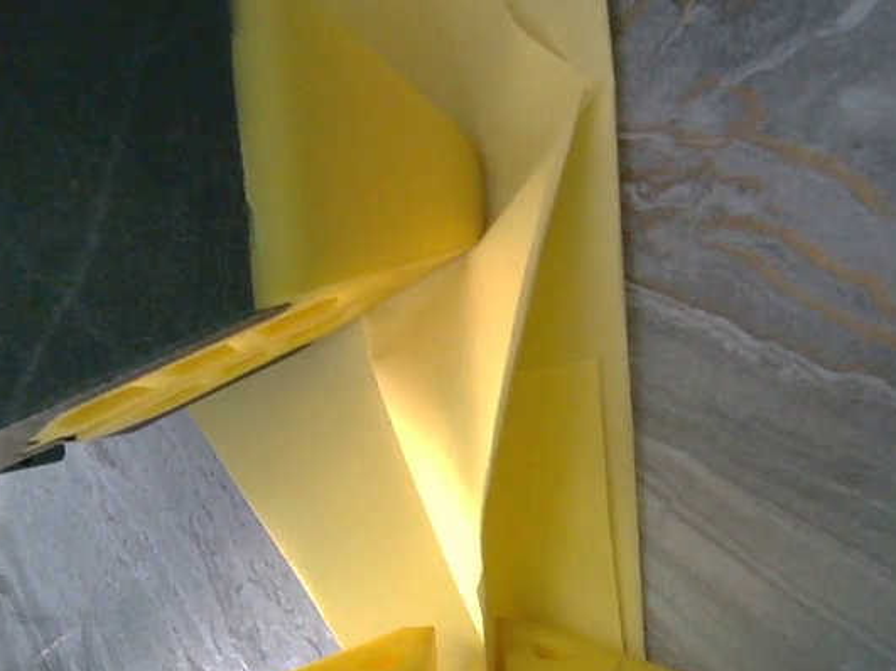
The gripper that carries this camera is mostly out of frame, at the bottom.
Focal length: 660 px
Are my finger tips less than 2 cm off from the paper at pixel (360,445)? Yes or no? No
